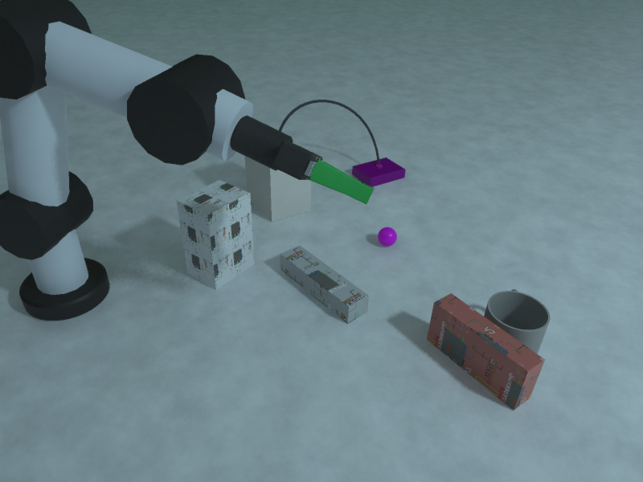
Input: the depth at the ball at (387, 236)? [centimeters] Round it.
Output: 103 centimeters
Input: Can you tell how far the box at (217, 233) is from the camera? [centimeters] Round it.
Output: 88 centimeters
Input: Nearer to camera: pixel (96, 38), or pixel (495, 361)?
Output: pixel (96, 38)
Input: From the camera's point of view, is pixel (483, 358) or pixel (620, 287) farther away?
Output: pixel (620, 287)
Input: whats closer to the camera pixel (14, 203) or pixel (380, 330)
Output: pixel (14, 203)
